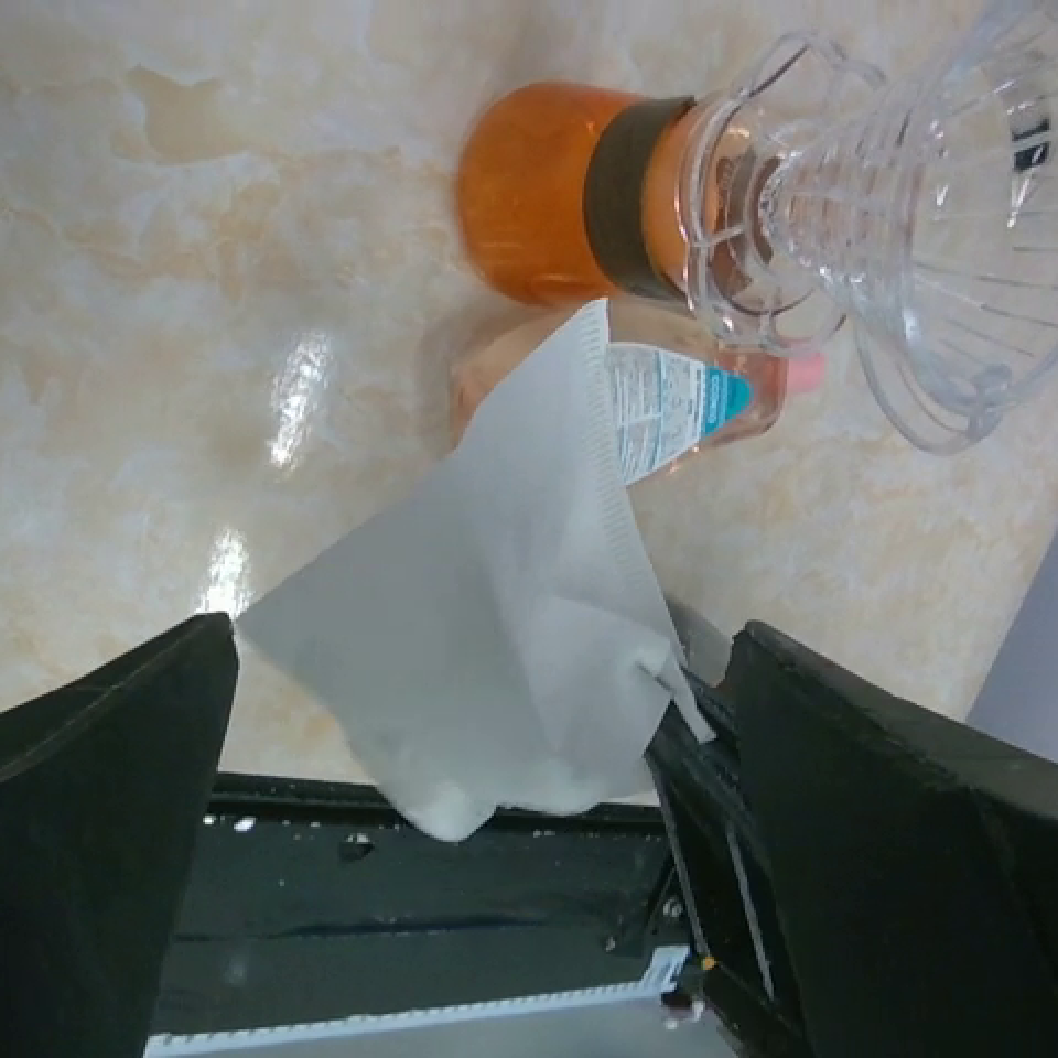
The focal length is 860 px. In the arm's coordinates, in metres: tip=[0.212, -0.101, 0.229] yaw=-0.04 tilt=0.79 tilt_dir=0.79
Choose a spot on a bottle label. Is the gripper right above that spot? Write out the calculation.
Bottle label: at (671, 397)
Going straight down, the gripper lands at: (159, 433)
Offset right in the picture ≈ 0.206 m
Offset up in the picture ≈ -0.001 m
Picture right, in the arm's axes = (cos(yaw), sin(yaw)) = (cos(-0.04), sin(-0.04)) = (0.999, -0.040)
Picture up, in the arm's axes = (-sin(yaw), cos(yaw)) = (0.040, 0.999)
Move = offset right * picture right + offset up * picture up = 0.206 * (0.999, -0.040) + (-0.001) * (0.040, 0.999) = (0.206, -0.009) m
New position = tip + move = (0.212, -0.101) + (0.206, -0.009) = (0.418, -0.110) m
Length of the move = sqrt(0.206^2 + (-0.009)^2) = 0.206 m
Lined up (within 0.02 m)? 0.206 >= 0.02, so no
